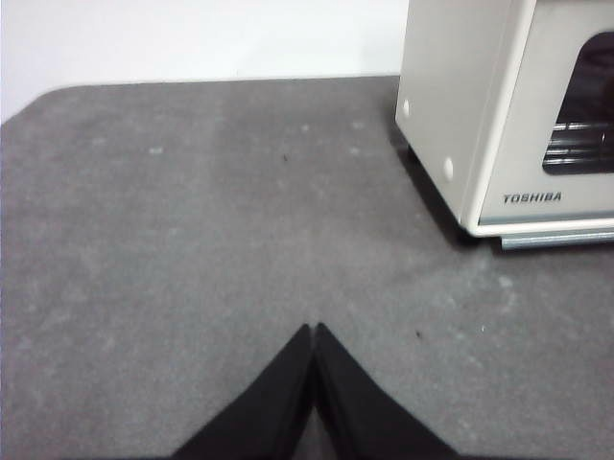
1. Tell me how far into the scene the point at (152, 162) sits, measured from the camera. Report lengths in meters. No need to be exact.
0.47 m
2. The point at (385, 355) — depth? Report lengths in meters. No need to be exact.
0.26 m
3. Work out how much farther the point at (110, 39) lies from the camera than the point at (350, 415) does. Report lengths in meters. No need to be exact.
0.56 m
